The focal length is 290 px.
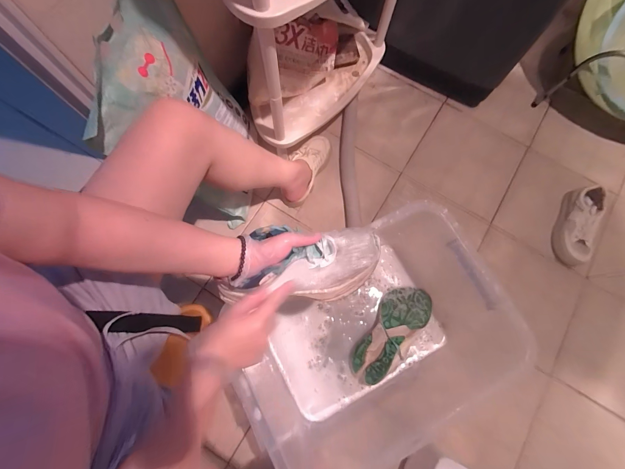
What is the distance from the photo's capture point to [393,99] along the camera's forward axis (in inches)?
37.38

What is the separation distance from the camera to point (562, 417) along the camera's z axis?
74.0 centimetres

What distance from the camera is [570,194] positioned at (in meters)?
0.87

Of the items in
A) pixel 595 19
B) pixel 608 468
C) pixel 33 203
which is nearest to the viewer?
pixel 33 203

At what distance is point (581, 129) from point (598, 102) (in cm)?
8.6

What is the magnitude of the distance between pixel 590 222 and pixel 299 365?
871mm

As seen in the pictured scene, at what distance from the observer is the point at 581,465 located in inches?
28.15

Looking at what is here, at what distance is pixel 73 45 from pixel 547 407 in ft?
4.18

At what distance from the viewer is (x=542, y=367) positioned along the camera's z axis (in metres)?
0.77

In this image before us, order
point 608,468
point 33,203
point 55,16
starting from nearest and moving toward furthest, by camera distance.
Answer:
1. point 33,203
2. point 55,16
3. point 608,468

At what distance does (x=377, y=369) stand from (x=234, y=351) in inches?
15.51

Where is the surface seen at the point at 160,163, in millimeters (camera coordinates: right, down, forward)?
(-229, -106, 440)

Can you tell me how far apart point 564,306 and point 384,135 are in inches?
27.38

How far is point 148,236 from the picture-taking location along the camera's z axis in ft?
1.13

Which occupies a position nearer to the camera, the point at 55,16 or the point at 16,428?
the point at 16,428

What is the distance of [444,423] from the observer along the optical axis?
0.71 metres

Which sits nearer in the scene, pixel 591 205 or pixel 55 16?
pixel 55 16

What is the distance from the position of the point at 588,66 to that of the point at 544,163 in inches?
10.81

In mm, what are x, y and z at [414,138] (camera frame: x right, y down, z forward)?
(332, -312, 959)

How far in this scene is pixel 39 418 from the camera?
0.21 meters

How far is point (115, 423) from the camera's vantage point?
0.35 m

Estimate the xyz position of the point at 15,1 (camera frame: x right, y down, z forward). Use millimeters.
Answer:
(-427, -335, 422)

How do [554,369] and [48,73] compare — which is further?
[554,369]
